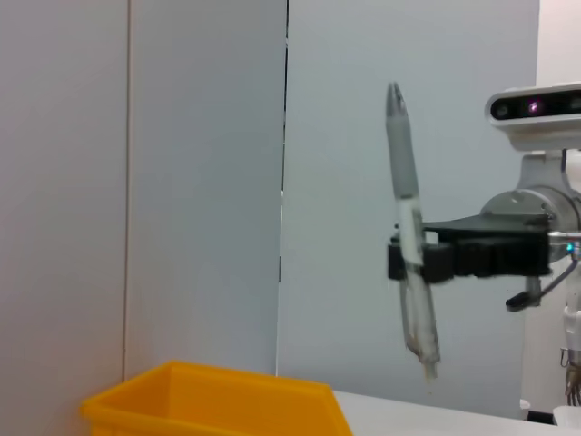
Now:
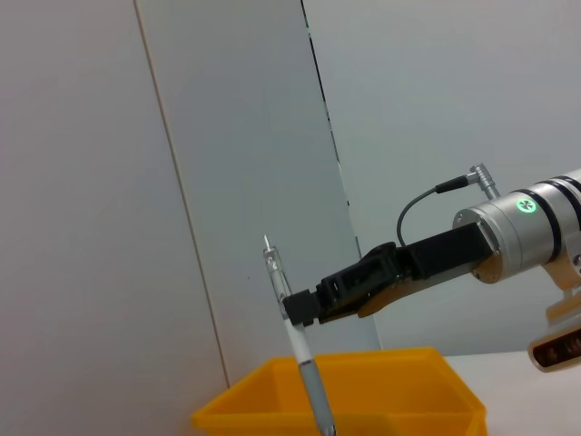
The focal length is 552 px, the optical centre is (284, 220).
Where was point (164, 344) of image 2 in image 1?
[71, 327]
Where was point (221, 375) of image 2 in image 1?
[119, 368]
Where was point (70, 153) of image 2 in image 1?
[26, 115]
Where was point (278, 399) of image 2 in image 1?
[168, 402]
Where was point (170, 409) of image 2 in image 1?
[59, 392]
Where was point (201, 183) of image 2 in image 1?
[149, 174]
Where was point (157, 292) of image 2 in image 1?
[77, 274]
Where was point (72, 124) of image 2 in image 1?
[36, 87]
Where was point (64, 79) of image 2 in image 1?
[41, 40]
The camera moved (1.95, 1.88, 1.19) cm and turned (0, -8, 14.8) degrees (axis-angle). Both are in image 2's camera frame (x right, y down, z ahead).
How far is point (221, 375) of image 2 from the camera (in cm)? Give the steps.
In image 1: (119, 368)
Lens distortion: small
With the camera's turn undone = (119, 368) rotated by (0, 8, -14.8) degrees = (241, 391)
Disparity in x = 241 - 221 = 20 px
Pixels from centre = 241 - 284 = -43 px
Depth = (focal length * move right - pixels from centre * move ahead) / disparity = (552 * 1.95 - (-43) * 1.19) / 20 = (1076.4 - (-51.17)) / 20 = 1127.57 / 20 = 56.4 cm
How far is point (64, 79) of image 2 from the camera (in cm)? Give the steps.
In image 1: (41, 40)
Lens distortion: small
With the camera's turn undone = (41, 40) rotated by (0, 8, -14.8) degrees = (92, 105)
Disparity in x = 92 - 64 = 28 px
Pixels from centre = 92 - 284 = -192 px
Depth = (focal length * move right - pixels from centre * move ahead) / disparity = (552 * 1.95 - (-192) * 1.19) / 28 = (1076.4 - (-228.48)) / 28 = 1304.88 / 28 = 46.6 cm
